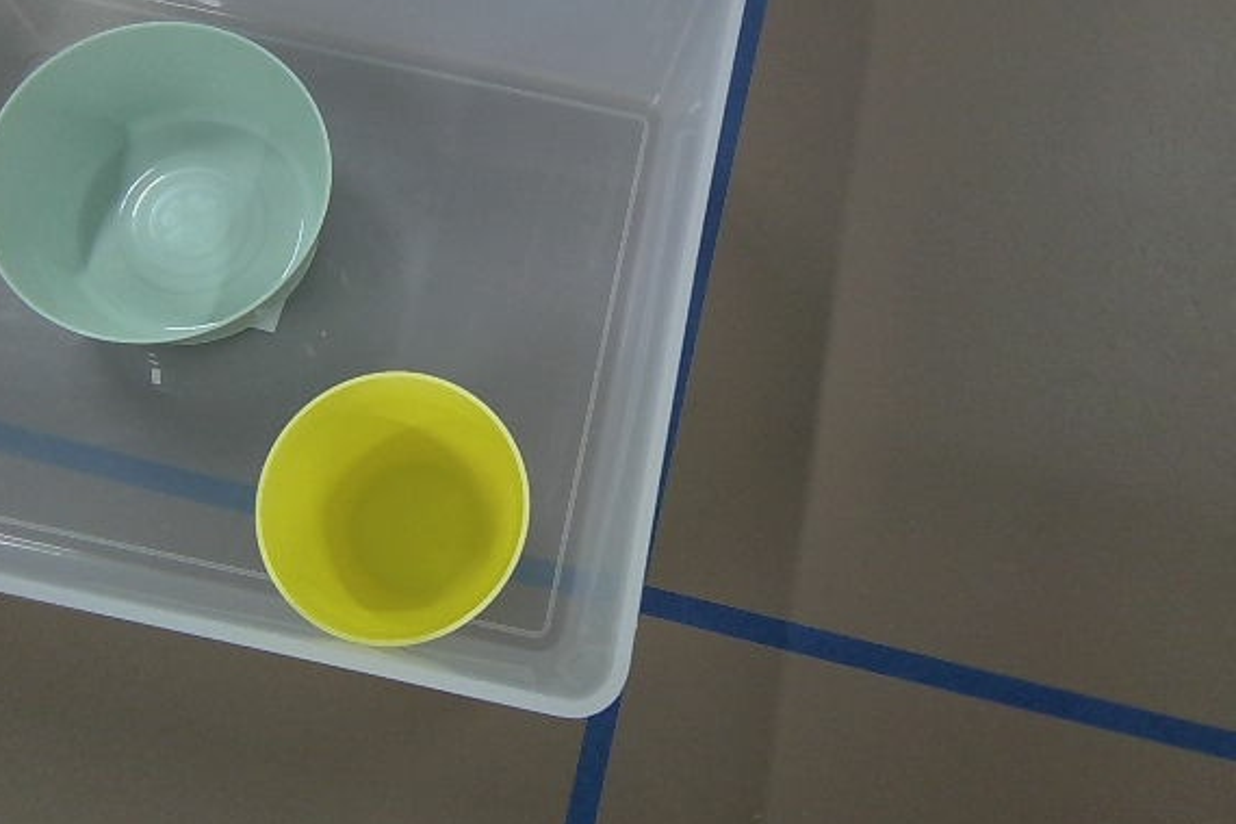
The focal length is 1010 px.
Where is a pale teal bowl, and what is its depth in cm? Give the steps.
Position in the image: (155, 172)
Endpoints: (153, 22), (153, 341)
Size in the image = 341 - 22 = 319 px
Actual size ≈ 11.4 cm
Depth = focal length × actual size / size in the image = 1010 × 11.4 / 319 = 36.1 cm
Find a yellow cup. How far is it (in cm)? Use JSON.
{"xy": [395, 480], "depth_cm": 36.4}
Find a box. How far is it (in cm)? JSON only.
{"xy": [510, 53], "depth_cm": 40.0}
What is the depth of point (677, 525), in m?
0.369
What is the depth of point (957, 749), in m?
0.353
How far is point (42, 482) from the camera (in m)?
0.362
